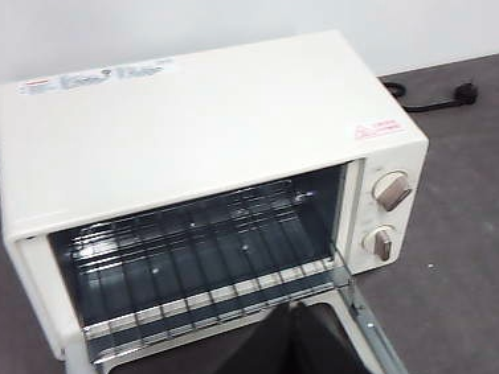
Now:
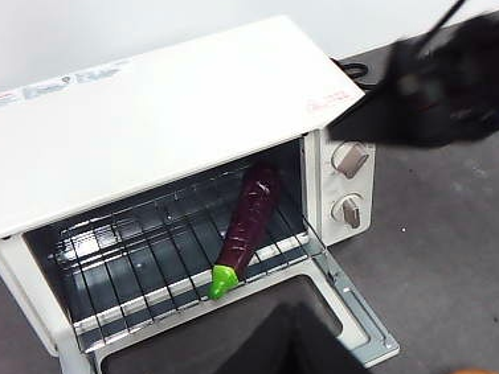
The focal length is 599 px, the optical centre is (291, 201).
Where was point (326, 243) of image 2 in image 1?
[352, 272]
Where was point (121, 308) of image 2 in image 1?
[135, 316]
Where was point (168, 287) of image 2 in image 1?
[186, 299]
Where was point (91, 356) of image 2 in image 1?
[99, 366]
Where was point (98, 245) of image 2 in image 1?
[117, 245]
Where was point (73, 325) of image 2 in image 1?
[83, 329]
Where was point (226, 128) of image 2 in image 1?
[270, 147]
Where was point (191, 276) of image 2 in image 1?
[210, 291]
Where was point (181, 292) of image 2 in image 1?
[199, 307]
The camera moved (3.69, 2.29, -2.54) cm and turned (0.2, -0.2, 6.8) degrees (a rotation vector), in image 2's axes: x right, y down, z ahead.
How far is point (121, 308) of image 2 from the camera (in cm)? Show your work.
In image 1: (135, 316)
Lens distortion: small
Corrected for the turn = (135, 316) rotated by (-0.2, 0.2, -6.8) degrees = (152, 336)
Disparity in x = 152 − 121 = 31 px
Pixels from centre = 152 − 291 = -139 px
Depth = (focal length × move right − pixels from centre × move ahead) ÷ disparity = (599 × 3.69 − (-139) × (-2.54)) ÷ 31 = (2210.31 − 353.06) ÷ 31 = 1857.25 ÷ 31 = 59.9 cm
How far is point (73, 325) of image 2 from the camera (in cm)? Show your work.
In image 1: (83, 329)
Lens distortion: small
Corrected for the turn = (83, 329) rotated by (-0.2, 0.2, -6.8) degrees = (102, 355)
Disparity in y = 355 − 325 = 30 px
Pixels from centre = 355 − 201 = 154 px
Depth = (focal length × move down − pixels from centre × move ahead) ÷ disparity = (599 × 2.29 − 154 × (-2.54)) ÷ 30 = (1371.71 − (-391.16)) ÷ 30 = 1762.87 ÷ 30 = 58.8 cm
